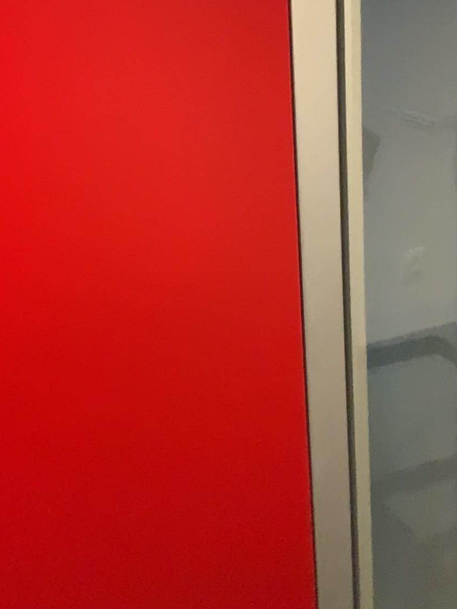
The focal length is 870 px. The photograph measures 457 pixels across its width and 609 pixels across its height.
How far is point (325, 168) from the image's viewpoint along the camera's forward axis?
3.01ft

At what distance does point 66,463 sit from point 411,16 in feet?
3.98

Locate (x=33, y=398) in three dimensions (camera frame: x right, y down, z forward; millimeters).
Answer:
(-197, 94, 880)

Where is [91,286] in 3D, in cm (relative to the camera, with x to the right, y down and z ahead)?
(-14, -2, 86)

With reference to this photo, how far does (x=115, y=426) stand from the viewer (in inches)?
36.7

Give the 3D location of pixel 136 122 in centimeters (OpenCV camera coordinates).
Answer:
(-9, -17, 82)

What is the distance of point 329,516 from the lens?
3.57 ft

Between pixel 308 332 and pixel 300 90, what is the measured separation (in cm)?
27

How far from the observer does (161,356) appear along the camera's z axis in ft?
3.03

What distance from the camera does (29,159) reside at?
0.79 m

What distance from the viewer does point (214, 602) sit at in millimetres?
1074

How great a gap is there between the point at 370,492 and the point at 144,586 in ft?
4.14

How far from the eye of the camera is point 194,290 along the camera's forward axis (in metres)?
0.91

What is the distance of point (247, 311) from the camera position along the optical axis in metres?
0.94

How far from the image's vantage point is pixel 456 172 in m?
1.71
